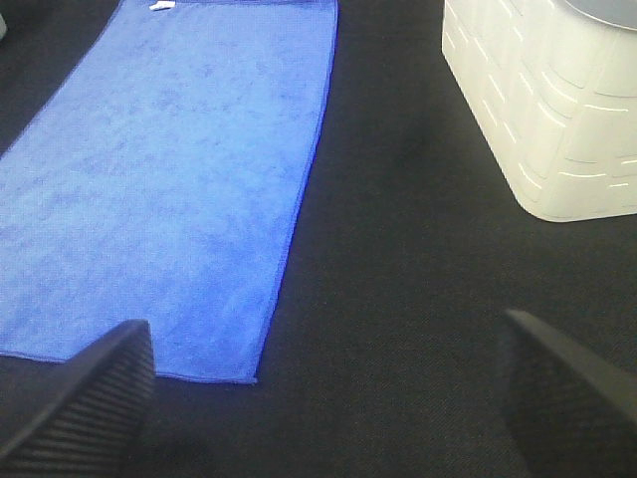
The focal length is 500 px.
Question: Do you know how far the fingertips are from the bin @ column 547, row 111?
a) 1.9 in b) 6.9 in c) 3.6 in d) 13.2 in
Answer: d

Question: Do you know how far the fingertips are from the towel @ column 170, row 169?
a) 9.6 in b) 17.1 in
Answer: b

